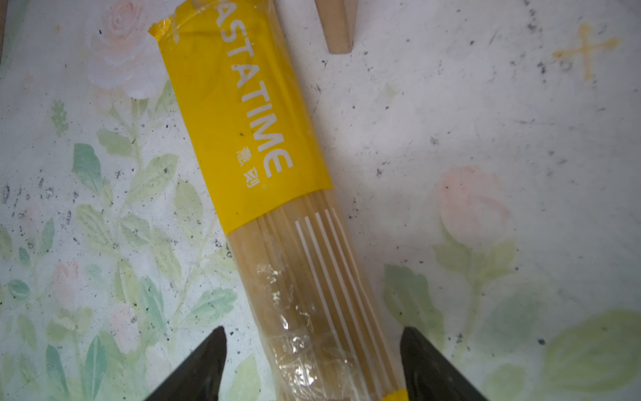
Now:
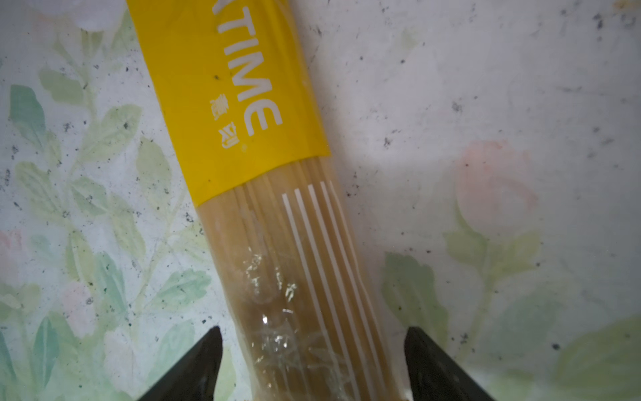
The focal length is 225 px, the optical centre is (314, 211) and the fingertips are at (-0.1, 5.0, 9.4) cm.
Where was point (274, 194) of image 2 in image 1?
[289, 221]
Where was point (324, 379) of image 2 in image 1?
[336, 373]
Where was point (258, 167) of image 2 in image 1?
[275, 201]
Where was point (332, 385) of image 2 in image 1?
[343, 379]
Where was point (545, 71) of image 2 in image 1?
[503, 108]
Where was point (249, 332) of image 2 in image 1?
[271, 337]
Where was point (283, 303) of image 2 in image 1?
[299, 309]
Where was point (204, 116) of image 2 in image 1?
[232, 163]
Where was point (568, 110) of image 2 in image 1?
[526, 138]
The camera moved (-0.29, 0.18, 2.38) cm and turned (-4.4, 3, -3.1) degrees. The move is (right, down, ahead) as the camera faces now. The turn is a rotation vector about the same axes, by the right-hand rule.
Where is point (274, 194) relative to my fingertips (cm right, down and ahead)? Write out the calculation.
Match in image 1: (289, 221)
Lens distortion: small
Without the rotation = (289, 221) rotated by (4.4, -3, 3.1) degrees = (277, 202)
Parallax in y = 202 - 194 = 8 px, too small to triangulate
Depth by eye ≈ 9.2 cm
Right of the camera = (x - centre x) × depth / focal length = (274 - 314) × 9.2 / 225 = -1.6 cm
Down from the camera = (y - centre y) × depth / focal length = (194 - 211) × 9.2 / 225 = -0.7 cm
Offset = (right, down, depth) - fingertips = (-1.6, -0.7, 9.2) - (-0.1, 5.0, 9.4) = (-1.5, -5.7, -0.2) cm
Between the fingers? no
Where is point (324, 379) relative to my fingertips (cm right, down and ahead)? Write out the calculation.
Match in image 1: (336, 373)
Lens distortion: small
Without the rotation = (336, 373) rotated by (4.4, -3, 3.1) degrees = (315, 348)
Parallax in y = 348 - 379 = -31 px
Pixels from centre = 348 - 211 = 137 px
Depth = (focal length × move down - pixels from centre × move ahead) / parallax = (225 × 0.18 - 137 × 2.38) / (-31) = (40.5 - 326.06) / (-31) = -285.56 / (-31) = 9.2 cm
Right of the camera ≈ 0.4 cm
Down from the camera ≈ 6.4 cm
Offset = (right, down, depth) - fingertips = (0.4, 6.4, 9.2) - (-0.1, 5.0, 9.4) = (0.5, 1.4, -0.2) cm
Between the fingers? maybe
